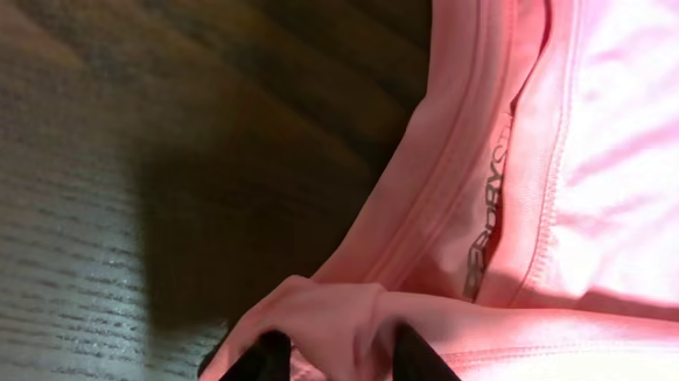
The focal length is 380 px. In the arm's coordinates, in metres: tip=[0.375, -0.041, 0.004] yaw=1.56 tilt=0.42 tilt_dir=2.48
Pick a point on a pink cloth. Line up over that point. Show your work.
Pink cloth: pixel (545, 168)
Where the gripper would land: (330, 344)
Offset right in the image: about 0.069 m
Offset up in the image: about 0.045 m
Image right, in the arm's axes = (cos(yaw), sin(yaw)) = (cos(1.56), sin(1.56)) = (0.011, 1.000)
Image up, in the arm's axes = (-sin(yaw), cos(yaw)) = (-1.000, 0.011)
Move = offset right * image right + offset up * image up = 0.069 * (0.011, 1.000) + 0.045 * (-1.000, 0.011) = (-0.044, 0.069) m
New position = tip + move = (0.375, -0.041) + (-0.044, 0.069) = (0.331, 0.028) m
Distance to move = sqrt((-0.044)^2 + 0.069^2) = 0.082 m
Lined up before the move (within 0.02 m)? 0.082 >= 0.02, so no
